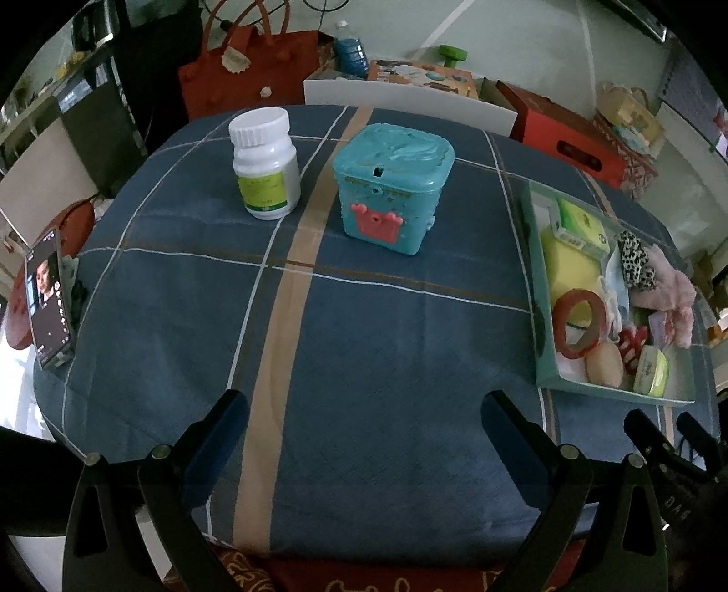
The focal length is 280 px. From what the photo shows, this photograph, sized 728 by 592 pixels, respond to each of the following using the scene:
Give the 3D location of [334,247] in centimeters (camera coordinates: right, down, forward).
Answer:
(-2.5, -5.7, 23.8)

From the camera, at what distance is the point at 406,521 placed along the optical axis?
142 mm

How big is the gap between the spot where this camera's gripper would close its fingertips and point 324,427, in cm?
6.1

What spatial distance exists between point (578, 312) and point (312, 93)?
21.59 inches

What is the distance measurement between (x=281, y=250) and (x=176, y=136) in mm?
401

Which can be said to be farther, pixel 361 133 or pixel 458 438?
pixel 361 133

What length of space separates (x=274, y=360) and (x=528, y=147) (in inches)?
20.58

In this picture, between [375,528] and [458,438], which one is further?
[458,438]

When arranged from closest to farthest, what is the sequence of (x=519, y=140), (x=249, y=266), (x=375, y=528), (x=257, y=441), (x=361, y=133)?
(x=375, y=528) < (x=257, y=441) < (x=361, y=133) < (x=249, y=266) < (x=519, y=140)

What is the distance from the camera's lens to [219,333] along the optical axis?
19.7 cm

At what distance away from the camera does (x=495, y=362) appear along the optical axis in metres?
0.194

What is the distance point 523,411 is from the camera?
17.6cm

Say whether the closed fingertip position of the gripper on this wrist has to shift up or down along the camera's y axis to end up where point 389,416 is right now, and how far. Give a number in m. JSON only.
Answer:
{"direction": "down", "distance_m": 0.033}

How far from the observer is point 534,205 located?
0.909 ft

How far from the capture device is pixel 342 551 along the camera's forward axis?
13.0 cm

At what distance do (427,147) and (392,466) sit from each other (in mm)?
223

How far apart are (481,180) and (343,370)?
0.280m

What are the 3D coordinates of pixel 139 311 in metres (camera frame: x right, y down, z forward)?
(-0.205, -0.002, 0.198)

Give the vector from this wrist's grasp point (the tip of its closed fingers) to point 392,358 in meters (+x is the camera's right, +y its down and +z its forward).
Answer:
(0.021, -0.003, 0.063)

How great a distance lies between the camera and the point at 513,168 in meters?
0.322

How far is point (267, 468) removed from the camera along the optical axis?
155mm

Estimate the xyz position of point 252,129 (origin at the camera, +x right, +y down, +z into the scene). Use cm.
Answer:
(-8.4, -14.1, 16.9)

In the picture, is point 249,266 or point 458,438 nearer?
point 458,438

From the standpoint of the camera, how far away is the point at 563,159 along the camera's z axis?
0.441m

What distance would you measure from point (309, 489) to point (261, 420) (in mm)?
56

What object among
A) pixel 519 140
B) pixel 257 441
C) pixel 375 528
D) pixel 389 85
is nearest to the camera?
pixel 375 528

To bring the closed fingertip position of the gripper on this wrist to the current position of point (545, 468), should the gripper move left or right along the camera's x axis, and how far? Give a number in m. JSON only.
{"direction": "right", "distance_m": 0.051}
